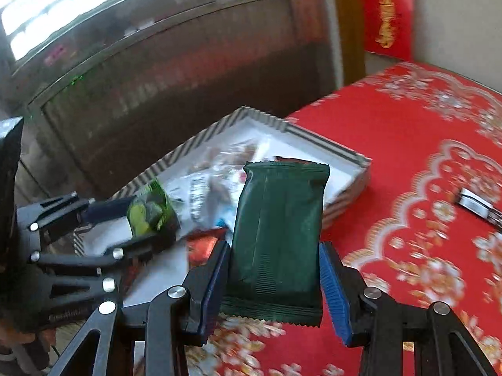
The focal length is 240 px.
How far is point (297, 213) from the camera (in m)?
0.13
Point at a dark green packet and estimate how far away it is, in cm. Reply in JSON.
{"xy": [275, 262], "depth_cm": 11.4}
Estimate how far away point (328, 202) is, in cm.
20.4
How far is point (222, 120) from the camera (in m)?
0.35
